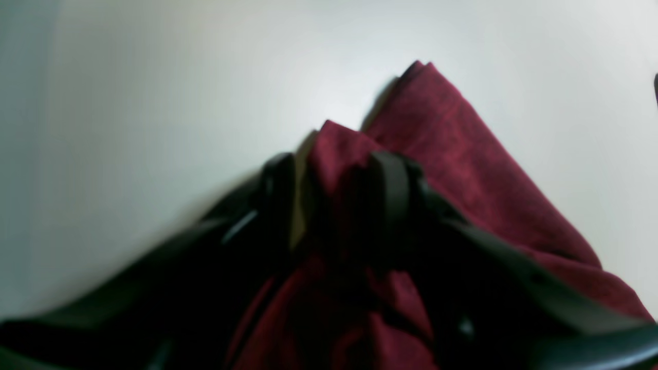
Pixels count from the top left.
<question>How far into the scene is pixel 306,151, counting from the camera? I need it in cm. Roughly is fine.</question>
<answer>12 cm</answer>
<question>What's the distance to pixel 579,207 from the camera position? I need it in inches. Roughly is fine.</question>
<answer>7 in</answer>
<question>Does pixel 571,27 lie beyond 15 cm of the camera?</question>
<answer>yes</answer>
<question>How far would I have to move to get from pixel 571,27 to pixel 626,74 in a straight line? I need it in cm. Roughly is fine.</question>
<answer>7 cm</answer>
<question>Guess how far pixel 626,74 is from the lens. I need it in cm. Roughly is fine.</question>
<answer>22 cm</answer>
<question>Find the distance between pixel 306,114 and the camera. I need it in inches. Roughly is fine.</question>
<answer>5 in</answer>
